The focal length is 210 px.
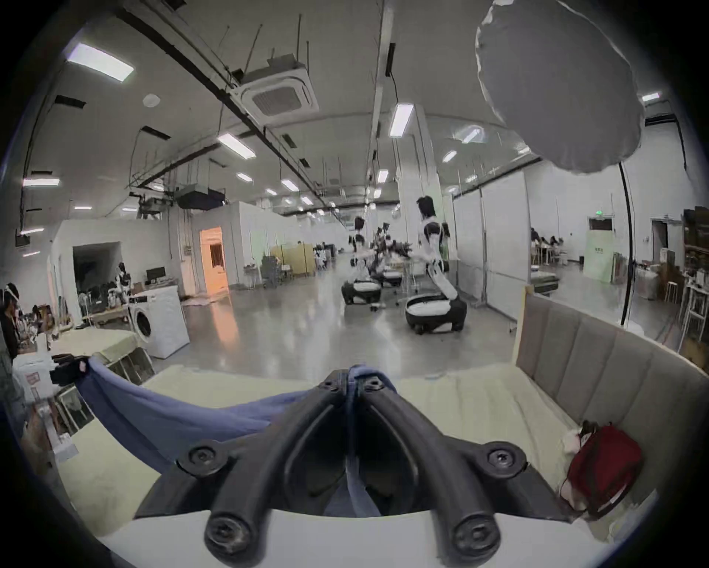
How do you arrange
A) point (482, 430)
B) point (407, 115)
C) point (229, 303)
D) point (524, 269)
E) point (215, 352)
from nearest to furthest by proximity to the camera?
point (482, 430) → point (524, 269) → point (215, 352) → point (407, 115) → point (229, 303)

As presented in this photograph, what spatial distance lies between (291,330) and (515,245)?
314.0 centimetres

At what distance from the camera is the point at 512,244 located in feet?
6.695

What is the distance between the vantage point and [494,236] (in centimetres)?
240.2

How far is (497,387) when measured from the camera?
659 mm

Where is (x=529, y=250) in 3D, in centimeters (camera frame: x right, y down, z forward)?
(188.8, -36.9, 172.9)

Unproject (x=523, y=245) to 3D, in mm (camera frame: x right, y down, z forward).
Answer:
(1891, -433, 1824)

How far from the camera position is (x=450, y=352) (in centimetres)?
182.3

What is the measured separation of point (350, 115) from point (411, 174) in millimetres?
2594

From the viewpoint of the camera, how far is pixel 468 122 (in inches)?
193.62

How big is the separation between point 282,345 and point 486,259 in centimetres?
306.2

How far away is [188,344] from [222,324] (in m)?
0.902

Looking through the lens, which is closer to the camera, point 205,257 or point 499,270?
point 499,270

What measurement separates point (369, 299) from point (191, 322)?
3617 mm

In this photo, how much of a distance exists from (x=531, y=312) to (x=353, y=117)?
6793 mm

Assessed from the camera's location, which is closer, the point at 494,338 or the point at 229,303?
the point at 494,338

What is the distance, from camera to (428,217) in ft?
7.147

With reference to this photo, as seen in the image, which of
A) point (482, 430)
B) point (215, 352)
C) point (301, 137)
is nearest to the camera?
point (482, 430)

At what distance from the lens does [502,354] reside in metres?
1.577

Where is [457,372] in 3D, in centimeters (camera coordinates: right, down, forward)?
(47.1, 40.5, 83.2)

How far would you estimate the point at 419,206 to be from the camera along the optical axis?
7.312 feet

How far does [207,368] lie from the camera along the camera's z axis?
180.8 centimetres
